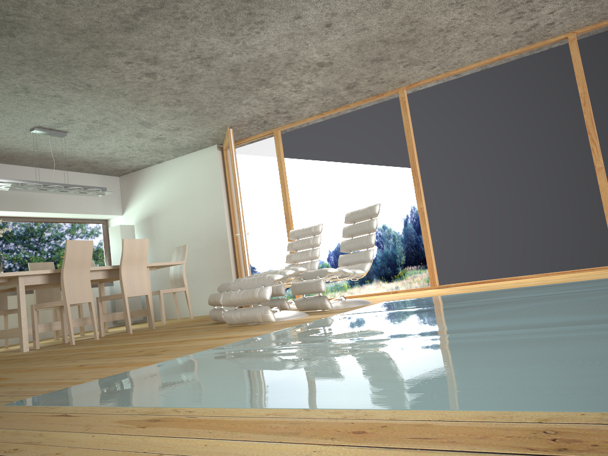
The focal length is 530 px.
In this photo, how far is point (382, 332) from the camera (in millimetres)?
2617

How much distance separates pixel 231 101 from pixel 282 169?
1.50 m

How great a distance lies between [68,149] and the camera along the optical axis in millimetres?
7030

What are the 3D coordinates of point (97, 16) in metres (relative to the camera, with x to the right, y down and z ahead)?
(-1.54, -1.46, 3.92)

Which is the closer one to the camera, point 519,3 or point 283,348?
point 283,348

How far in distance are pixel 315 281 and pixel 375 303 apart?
0.62m

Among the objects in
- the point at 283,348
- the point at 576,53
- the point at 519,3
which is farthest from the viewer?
the point at 576,53

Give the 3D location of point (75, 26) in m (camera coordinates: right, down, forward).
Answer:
(-1.74, -1.42, 4.02)

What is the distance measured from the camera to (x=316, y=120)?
23.1 ft

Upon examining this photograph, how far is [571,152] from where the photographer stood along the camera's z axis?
17.7ft

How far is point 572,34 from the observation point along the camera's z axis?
5423mm

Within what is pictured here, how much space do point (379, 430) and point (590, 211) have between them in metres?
5.09

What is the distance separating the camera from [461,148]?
6.01 metres

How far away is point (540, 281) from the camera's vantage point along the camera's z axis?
16.1ft

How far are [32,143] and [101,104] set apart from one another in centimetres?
160

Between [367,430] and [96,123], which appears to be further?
[96,123]

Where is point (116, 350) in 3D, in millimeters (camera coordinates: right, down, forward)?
(-1332, 981, 3732)

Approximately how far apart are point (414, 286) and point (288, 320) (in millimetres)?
2368

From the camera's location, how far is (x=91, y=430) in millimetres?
1360

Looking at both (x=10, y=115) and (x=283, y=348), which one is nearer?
(x=283, y=348)

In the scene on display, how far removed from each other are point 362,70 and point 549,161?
2189 mm

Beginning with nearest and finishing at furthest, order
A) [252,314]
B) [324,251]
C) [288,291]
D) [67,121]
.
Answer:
[252,314] < [67,121] < [324,251] < [288,291]

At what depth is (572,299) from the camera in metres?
2.91
